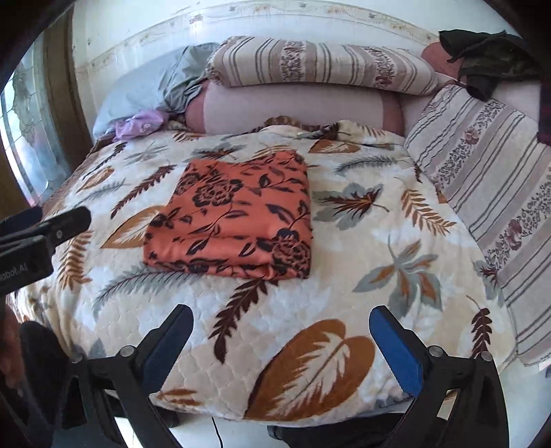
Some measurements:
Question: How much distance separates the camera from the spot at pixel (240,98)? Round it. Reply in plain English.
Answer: The spot at pixel (240,98) sits about 59 cm away.

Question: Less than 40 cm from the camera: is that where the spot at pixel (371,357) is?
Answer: yes

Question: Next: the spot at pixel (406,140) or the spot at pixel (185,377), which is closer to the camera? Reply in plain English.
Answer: The spot at pixel (185,377).

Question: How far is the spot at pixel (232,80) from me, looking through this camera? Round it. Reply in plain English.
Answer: Roughly 52 cm from the viewpoint.

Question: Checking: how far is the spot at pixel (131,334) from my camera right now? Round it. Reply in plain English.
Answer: Around 20 cm.

